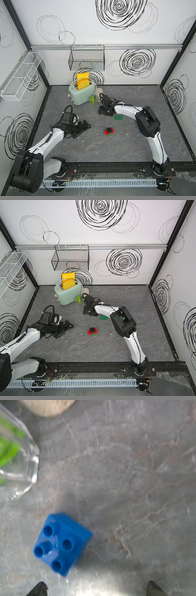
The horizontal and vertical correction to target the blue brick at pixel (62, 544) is 0.9 inches left and 1.2 inches up.
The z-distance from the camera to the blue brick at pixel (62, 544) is 3.5 inches.
